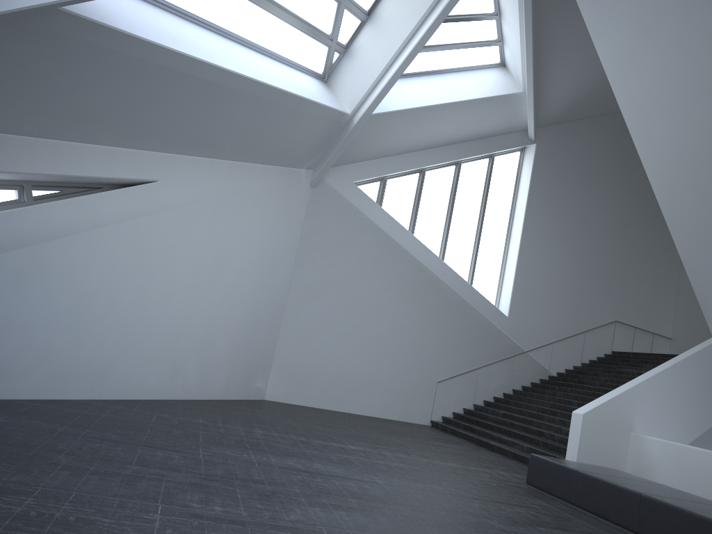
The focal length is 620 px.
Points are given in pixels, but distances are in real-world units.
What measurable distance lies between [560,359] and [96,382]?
15.7 metres

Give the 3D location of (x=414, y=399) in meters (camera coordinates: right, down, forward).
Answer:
(1.66, 3.79, 17.63)

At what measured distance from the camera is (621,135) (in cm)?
2271

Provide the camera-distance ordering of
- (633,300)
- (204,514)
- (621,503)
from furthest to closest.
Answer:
(633,300), (621,503), (204,514)

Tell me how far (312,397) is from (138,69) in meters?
9.95

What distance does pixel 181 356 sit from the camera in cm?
1159

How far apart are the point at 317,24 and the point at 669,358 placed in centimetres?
1443

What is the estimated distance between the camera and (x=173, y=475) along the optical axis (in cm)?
569

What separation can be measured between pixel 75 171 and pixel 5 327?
93.2 inches

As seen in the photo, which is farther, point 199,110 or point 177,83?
point 199,110

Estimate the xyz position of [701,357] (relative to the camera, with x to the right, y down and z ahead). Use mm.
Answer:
(8198, 2134, 14613)

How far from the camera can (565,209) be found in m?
21.1

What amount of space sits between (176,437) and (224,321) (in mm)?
5296

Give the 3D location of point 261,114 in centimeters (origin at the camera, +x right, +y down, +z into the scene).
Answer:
(-178, -288, 1165)

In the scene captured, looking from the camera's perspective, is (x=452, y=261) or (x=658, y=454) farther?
(x=452, y=261)

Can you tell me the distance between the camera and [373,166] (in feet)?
56.3

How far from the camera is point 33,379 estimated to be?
8280 mm

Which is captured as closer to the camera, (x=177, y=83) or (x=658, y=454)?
(x=177, y=83)

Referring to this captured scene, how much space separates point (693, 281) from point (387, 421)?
830 cm

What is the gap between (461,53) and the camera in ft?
54.1

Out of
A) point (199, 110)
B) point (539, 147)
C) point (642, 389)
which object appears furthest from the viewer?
point (539, 147)

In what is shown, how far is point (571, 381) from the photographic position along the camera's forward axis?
1915cm

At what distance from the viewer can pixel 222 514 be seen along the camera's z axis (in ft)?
15.7
